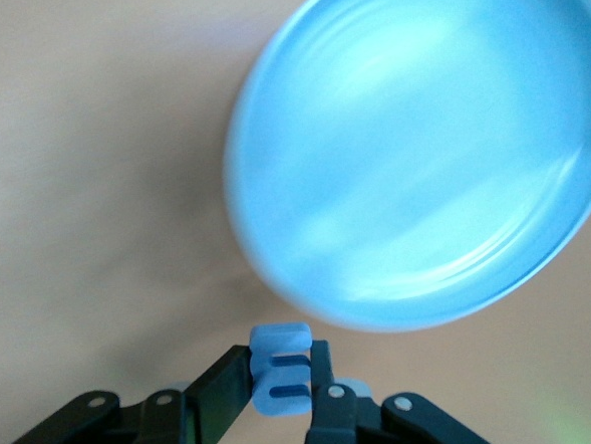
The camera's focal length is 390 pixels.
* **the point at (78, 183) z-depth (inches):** 7.8
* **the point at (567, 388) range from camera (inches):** 12.8
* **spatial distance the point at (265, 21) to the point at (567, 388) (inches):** 14.5
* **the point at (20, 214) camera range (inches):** 8.0
